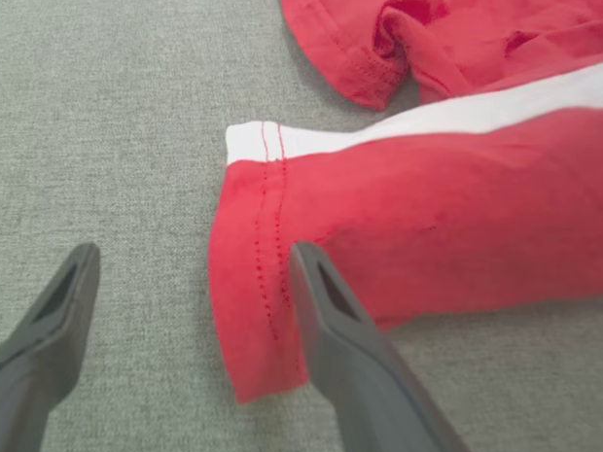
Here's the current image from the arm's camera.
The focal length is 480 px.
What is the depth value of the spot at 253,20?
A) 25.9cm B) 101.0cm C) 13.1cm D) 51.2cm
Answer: A) 25.9cm
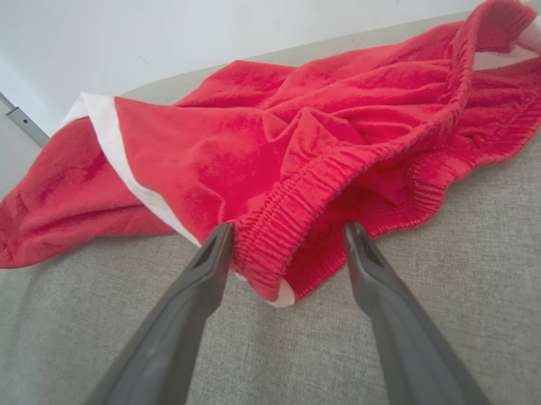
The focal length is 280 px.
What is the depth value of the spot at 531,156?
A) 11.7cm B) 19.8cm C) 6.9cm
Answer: A) 11.7cm
